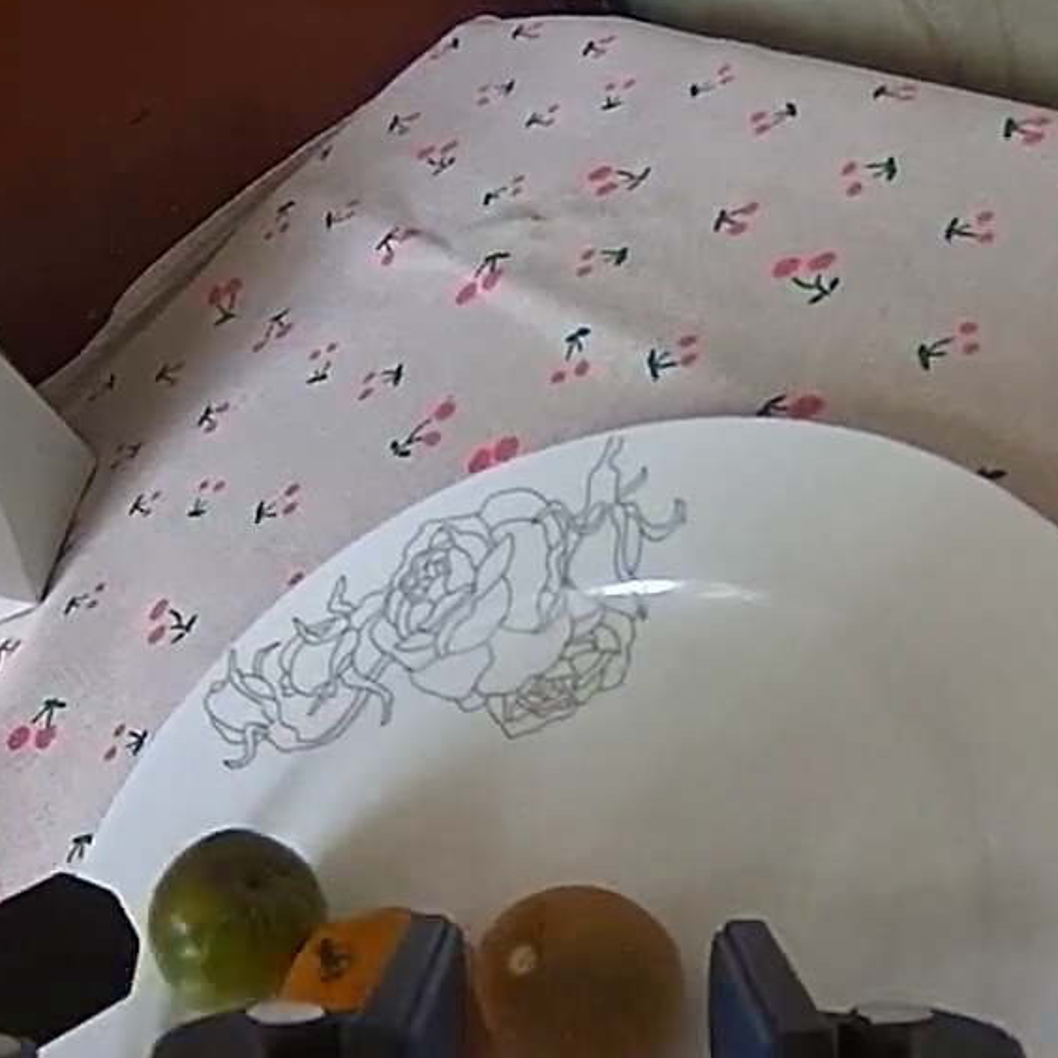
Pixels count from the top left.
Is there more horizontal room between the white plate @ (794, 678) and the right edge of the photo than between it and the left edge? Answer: No.
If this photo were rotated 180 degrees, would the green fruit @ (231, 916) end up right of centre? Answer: Yes.
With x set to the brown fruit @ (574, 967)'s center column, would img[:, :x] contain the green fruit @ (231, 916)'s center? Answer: Yes.
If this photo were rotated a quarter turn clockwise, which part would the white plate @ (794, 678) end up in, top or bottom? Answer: Bottom.
